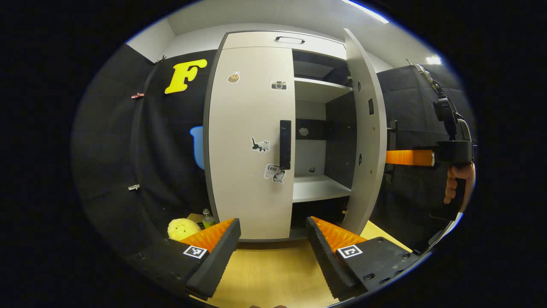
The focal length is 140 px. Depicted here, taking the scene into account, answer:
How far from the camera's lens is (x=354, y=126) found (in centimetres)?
42.5

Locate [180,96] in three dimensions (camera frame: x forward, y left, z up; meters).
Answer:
(0.639, 0.571, 0.417)

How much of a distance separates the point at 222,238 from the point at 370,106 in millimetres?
484

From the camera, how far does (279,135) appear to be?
37.8 cm

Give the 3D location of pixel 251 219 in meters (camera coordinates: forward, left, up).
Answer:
(0.415, 0.071, -0.246)

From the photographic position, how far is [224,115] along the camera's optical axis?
0.354m

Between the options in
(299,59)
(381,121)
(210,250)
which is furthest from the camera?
(299,59)

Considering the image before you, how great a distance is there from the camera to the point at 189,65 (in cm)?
60.4

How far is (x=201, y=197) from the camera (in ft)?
2.476

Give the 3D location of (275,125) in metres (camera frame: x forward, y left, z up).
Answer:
(0.374, -0.008, 0.095)

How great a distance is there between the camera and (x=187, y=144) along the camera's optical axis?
2.291 ft

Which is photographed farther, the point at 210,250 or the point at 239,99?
the point at 239,99

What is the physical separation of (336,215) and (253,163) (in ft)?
1.637

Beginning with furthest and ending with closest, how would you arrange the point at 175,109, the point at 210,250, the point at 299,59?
the point at 175,109, the point at 299,59, the point at 210,250

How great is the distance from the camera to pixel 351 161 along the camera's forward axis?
1.523ft

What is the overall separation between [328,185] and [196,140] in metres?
0.744

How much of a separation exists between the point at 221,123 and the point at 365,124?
445 mm

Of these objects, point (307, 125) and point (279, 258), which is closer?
point (279, 258)

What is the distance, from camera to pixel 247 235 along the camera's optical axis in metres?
0.429

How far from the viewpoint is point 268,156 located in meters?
0.384

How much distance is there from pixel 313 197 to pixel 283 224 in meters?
0.153

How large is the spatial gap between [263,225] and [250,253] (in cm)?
25.5

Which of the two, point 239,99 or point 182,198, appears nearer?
point 239,99
